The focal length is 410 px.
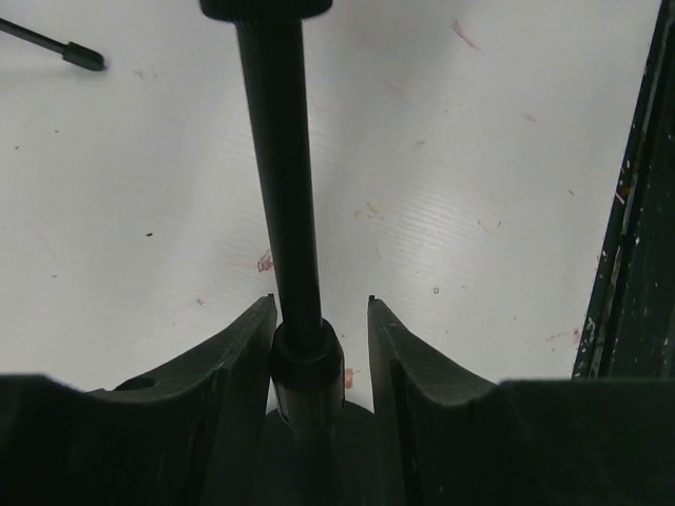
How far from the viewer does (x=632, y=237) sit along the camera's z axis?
1.062 feet

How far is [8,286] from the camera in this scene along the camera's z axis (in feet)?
0.816

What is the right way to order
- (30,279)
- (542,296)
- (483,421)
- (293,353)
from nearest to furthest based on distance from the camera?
(483,421)
(293,353)
(30,279)
(542,296)

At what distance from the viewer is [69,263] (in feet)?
0.838

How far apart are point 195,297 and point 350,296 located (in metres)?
0.101

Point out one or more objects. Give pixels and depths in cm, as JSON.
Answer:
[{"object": "stand pole", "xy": [280, 158], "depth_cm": 9.1}]

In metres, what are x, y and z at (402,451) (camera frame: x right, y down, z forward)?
(0.011, 0.033, 0.070)

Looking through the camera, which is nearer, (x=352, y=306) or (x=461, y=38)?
(x=352, y=306)

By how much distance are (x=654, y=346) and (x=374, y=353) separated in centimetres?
30.0

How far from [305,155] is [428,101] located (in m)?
0.245

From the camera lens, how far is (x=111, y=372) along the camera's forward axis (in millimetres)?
252

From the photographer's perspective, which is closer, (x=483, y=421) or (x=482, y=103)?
(x=483, y=421)

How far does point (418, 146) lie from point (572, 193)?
0.128 metres

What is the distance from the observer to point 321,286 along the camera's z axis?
279mm

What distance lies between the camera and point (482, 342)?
11.49 inches

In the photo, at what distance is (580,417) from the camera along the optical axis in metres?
0.032

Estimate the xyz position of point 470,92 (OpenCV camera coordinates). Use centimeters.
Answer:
(10.0, -12.7, 31.4)

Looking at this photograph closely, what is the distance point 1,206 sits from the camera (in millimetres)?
253
